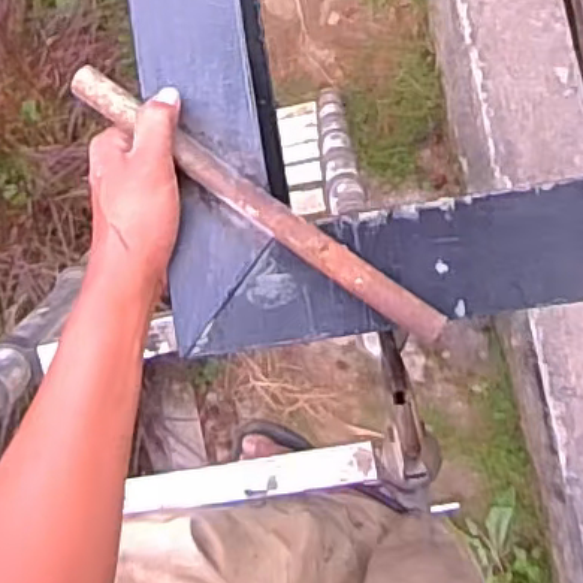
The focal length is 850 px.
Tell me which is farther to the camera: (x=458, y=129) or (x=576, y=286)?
(x=458, y=129)

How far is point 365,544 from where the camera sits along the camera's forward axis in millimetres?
983

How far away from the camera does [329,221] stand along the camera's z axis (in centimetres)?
54.1

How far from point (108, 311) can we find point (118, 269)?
0.027 meters

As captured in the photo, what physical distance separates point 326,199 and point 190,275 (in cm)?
87.6

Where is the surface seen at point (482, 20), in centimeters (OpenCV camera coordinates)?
(55.3, -78.6, 241.7)

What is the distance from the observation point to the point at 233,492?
889mm

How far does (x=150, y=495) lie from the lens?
2.933 feet

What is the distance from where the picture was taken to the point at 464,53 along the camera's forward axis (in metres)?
2.508

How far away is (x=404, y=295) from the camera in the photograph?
521mm

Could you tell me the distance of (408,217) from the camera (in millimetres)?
541

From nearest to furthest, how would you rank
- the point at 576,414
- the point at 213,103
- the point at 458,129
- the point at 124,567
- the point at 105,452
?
1. the point at 105,452
2. the point at 213,103
3. the point at 124,567
4. the point at 576,414
5. the point at 458,129

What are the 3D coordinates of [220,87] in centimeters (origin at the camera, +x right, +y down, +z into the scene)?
(-4.7, -13.4, 54.7)

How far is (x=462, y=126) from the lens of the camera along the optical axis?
279.4 cm

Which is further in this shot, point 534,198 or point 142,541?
point 142,541

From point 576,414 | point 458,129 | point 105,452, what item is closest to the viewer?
point 105,452

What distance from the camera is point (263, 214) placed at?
52.8 cm

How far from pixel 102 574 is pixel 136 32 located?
0.338 m

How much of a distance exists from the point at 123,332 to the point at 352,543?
1.773 feet

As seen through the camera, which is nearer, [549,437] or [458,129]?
[549,437]

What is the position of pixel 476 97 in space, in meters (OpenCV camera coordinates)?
(0.555, -0.582, 2.528)

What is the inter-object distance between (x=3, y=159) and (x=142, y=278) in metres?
1.887
